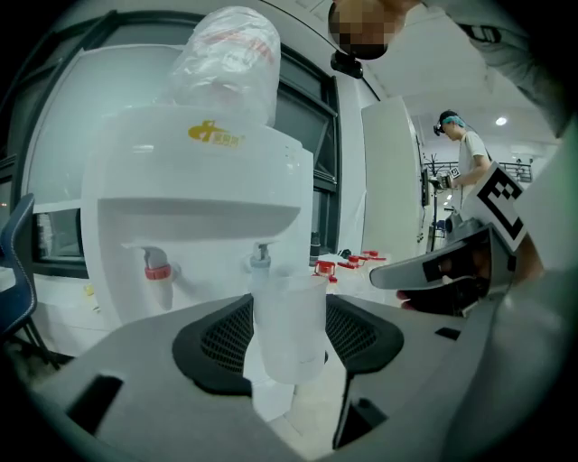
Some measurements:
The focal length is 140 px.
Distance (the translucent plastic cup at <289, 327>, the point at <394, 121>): 1440 millimetres
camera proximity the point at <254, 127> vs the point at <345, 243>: the point at <254, 127>
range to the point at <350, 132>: 1102 millimetres
